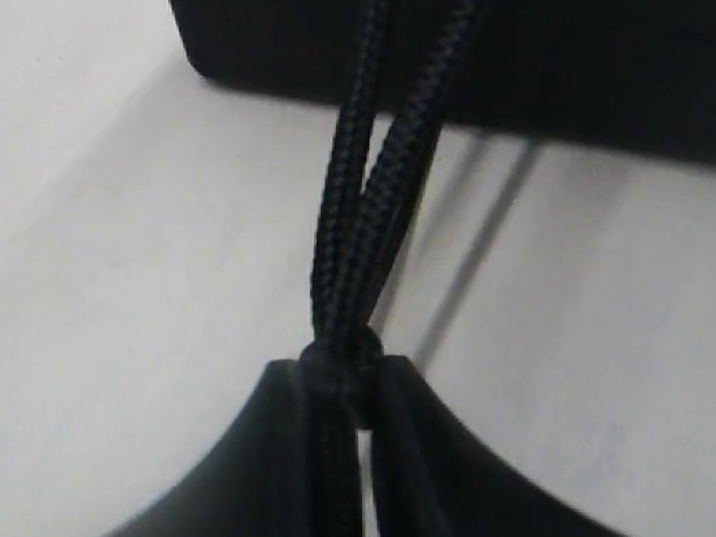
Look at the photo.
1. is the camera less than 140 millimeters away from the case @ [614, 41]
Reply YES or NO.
NO
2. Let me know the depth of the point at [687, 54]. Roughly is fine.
About 235 millimeters
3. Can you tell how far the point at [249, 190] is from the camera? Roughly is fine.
About 294 millimeters
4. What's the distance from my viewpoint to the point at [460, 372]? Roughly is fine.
About 253 millimeters
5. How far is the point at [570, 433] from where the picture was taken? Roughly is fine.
About 242 millimeters
